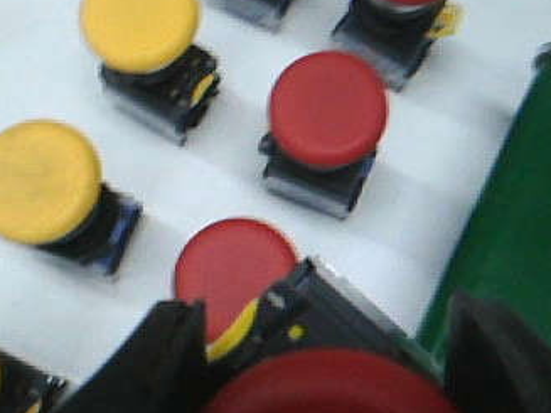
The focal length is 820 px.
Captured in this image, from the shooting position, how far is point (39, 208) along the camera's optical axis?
250 mm

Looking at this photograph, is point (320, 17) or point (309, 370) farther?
point (320, 17)

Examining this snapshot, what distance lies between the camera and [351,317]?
135mm

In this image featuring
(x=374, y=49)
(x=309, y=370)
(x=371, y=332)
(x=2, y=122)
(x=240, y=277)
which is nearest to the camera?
(x=309, y=370)

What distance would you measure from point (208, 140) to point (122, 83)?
0.155 feet

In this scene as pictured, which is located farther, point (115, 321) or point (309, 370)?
point (115, 321)

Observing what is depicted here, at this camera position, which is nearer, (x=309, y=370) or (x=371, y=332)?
(x=309, y=370)

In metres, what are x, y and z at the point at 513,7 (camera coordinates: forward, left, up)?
(0.344, -0.101, 0.085)

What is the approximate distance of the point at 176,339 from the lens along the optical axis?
11.2 cm

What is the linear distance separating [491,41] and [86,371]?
208 mm

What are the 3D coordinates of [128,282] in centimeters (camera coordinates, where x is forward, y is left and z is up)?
(32.0, 5.5, -2.9)

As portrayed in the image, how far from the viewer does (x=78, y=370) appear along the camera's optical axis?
31.3 cm

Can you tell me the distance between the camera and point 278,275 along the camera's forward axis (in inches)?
9.62

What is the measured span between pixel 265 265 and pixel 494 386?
14.5 centimetres

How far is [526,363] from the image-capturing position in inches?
3.98

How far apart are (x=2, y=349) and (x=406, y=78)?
176 millimetres

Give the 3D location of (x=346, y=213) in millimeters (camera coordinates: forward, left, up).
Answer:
(309, -27, -3)

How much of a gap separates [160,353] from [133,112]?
225 mm

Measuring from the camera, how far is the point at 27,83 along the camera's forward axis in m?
0.339

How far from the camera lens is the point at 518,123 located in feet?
0.869

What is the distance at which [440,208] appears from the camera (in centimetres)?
32.4

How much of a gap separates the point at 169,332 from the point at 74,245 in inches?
7.05

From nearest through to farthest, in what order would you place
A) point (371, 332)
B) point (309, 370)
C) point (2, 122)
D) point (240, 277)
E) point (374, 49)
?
point (309, 370) < point (371, 332) < point (240, 277) < point (374, 49) < point (2, 122)
